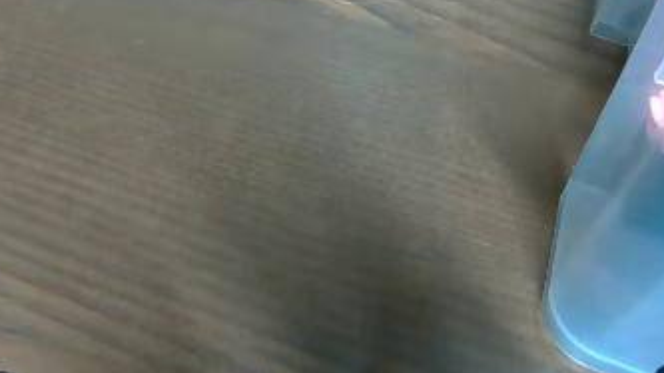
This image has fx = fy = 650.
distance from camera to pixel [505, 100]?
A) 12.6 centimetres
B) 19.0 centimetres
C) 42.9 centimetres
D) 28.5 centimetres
D
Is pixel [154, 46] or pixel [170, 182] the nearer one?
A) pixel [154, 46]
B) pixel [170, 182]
B
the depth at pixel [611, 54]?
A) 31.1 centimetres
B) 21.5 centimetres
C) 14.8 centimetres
A
